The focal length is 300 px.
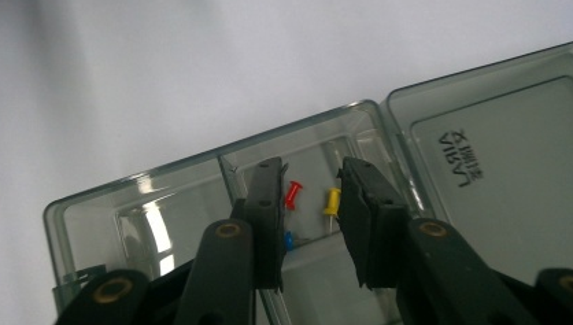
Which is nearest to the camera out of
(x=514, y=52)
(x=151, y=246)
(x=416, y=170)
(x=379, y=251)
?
(x=379, y=251)

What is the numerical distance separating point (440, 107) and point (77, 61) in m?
0.190

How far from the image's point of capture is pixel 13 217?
0.478 feet

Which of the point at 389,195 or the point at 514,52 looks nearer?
the point at 389,195

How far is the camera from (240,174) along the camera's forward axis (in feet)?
0.497

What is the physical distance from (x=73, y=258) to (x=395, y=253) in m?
0.114

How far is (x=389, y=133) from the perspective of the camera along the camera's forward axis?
0.116 metres

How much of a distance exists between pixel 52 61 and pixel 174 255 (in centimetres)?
12.5

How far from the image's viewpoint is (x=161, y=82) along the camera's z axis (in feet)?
0.525

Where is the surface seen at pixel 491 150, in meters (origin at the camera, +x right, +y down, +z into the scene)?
(0.100, -0.006, 0.145)

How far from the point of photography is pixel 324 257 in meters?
0.146

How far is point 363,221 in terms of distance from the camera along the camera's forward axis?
0.251ft

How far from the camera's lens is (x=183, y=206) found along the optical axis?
14.8cm

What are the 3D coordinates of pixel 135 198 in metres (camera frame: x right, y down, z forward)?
(-0.076, 0.018, 0.149)

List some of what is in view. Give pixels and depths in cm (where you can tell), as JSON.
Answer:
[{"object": "yellow pushpin", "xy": [331, 202], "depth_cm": 14.7}, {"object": "blue pushpin", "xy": [288, 240]}, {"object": "red pushpin", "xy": [292, 195], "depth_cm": 14.8}]

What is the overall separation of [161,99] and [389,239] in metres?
0.137

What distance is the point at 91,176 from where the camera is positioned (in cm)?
15.0
